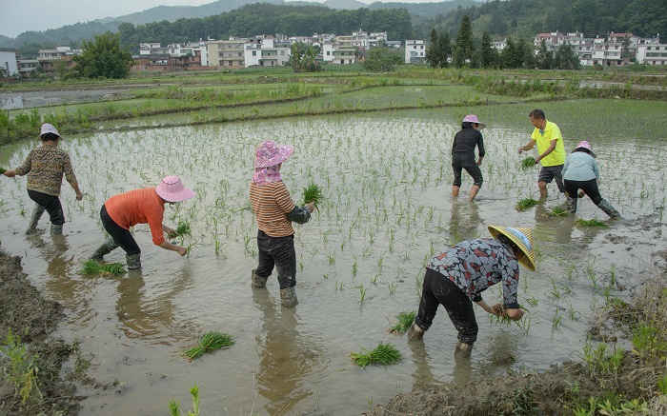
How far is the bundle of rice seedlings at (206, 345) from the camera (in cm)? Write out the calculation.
Opposite edges: (183, 354), (232, 337)
True size ≈ 39.8 cm
Size in the image = √((232 - 183)² + (354 - 337)²) = 52 px
Focal length ≈ 500 px
Depth = focal length × true size / size in the image = 500 × 39.8 / 52 = 382.7 cm
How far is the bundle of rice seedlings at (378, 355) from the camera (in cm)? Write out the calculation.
Opposite edges: (349, 357), (400, 352)
True size ≈ 36.9 cm
Size in the image = √((400 - 349)² + (357 - 352)²) = 51 px
Depth = focal length × true size / size in the image = 500 × 36.9 / 51 = 361.8 cm
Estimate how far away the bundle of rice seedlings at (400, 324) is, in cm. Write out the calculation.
Opposite edges: (388, 332), (414, 312)
True size ≈ 27.0 cm
Size in the image = √((414 - 388)² + (332 - 312)²) = 33 px
Depth = focal length × true size / size in the image = 500 × 27.0 / 33 = 409.1 cm
